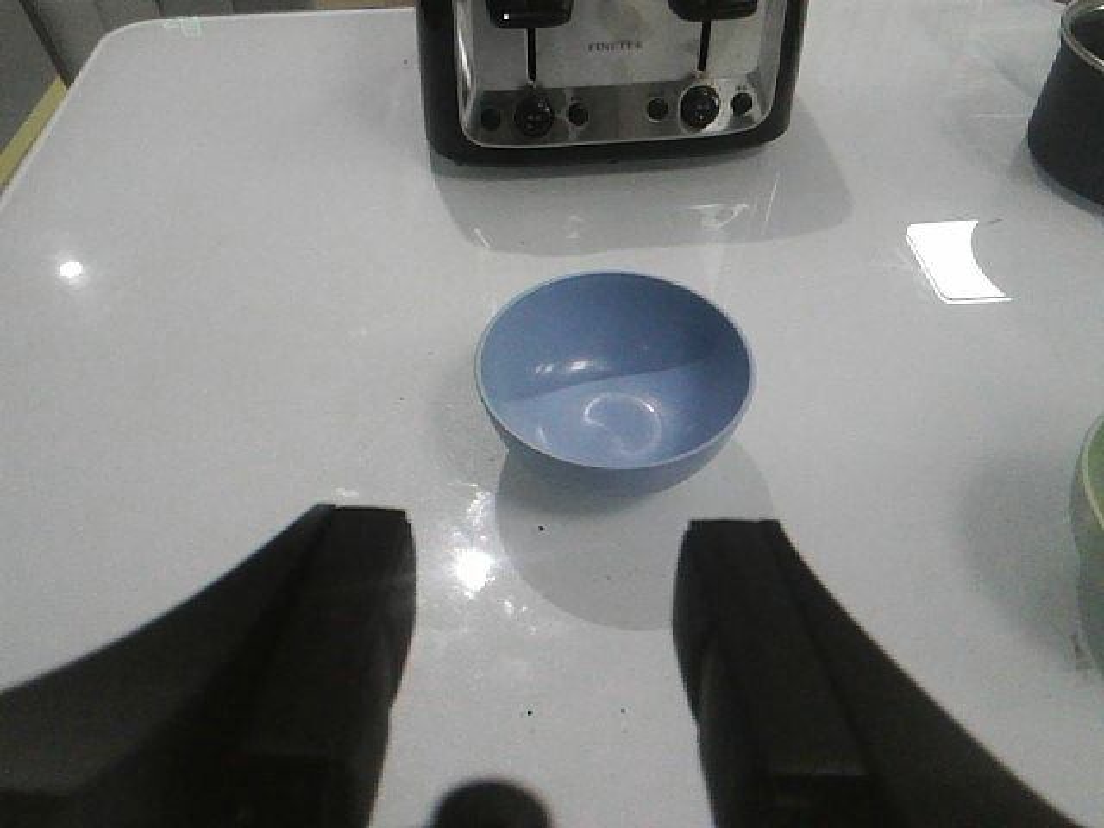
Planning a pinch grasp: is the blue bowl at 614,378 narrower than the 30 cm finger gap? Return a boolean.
True
